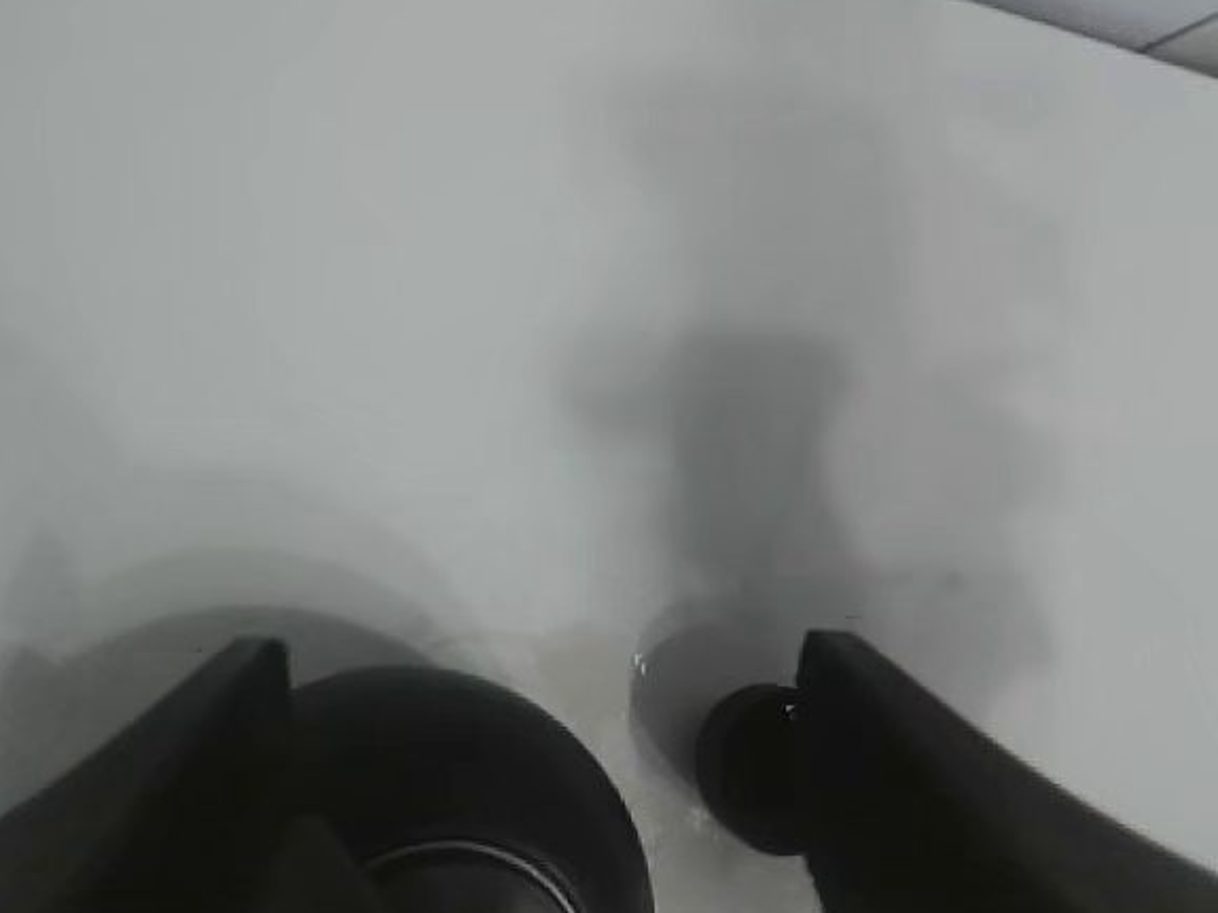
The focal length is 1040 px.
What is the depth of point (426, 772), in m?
0.259
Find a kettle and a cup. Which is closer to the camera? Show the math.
Kettle: pixel (479, 825), depth: about 25.6 cm
Cup: pixel (753, 770), depth: about 35.6 cm
Comparison: 25.6 < 35.6
Answer: kettle
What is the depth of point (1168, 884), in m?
0.070
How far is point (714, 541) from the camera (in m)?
0.383
